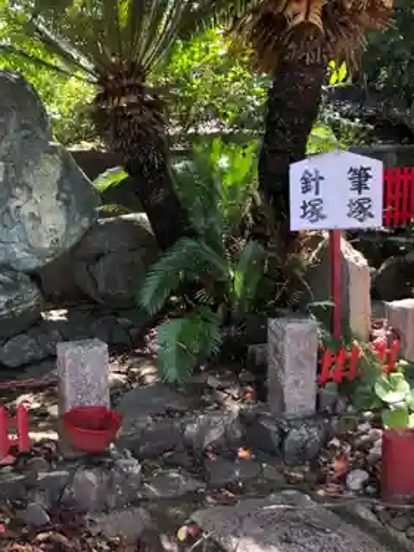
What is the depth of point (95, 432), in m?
4.145
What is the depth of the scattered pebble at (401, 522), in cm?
393.6
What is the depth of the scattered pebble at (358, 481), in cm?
429.7
